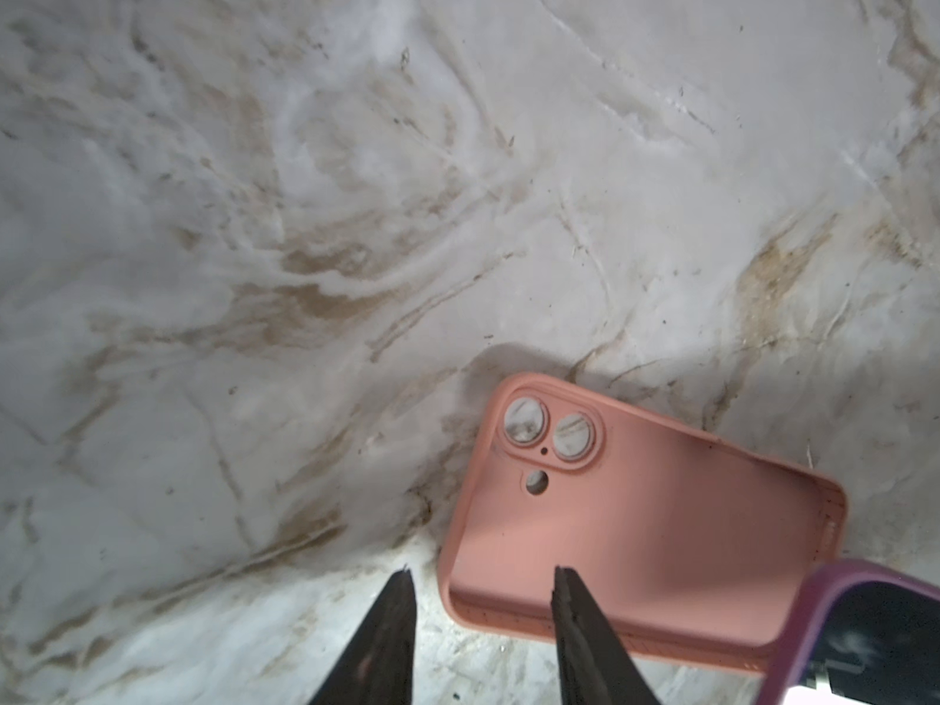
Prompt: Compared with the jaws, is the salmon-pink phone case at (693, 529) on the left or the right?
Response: right

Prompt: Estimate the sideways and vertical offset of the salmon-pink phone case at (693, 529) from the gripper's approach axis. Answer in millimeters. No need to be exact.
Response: right by 77 and down by 27

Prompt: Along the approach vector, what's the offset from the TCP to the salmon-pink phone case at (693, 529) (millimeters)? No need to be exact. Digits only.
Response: 44

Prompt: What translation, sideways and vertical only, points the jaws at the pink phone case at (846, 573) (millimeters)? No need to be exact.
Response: right by 81 and up by 10

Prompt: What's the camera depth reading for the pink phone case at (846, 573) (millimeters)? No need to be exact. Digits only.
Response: 89

